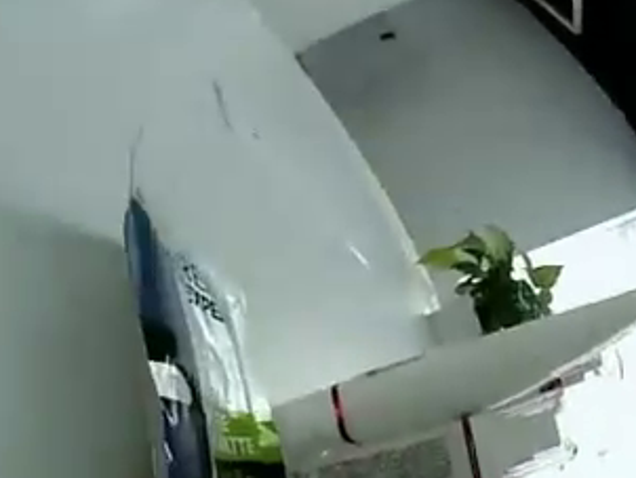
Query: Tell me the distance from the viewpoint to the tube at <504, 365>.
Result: 14.8 cm.
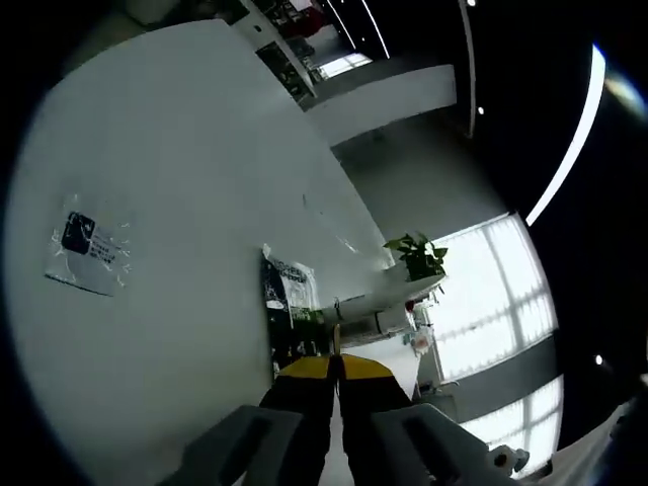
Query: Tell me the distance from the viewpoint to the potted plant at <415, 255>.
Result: 109.5 cm.
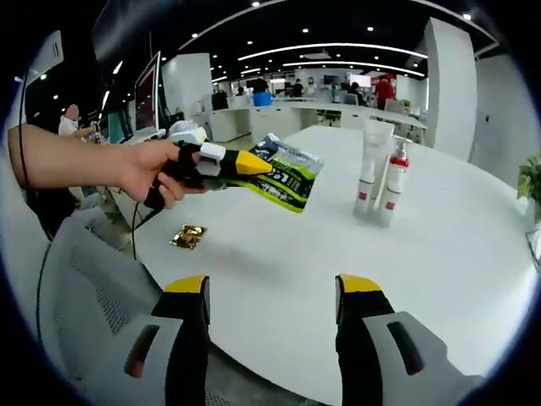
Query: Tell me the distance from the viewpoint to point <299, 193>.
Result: 22.9 cm.
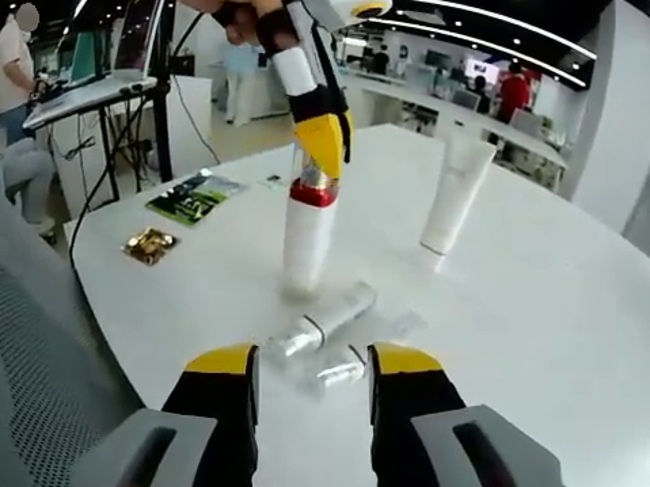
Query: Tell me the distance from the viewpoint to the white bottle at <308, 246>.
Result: 26.0 cm.
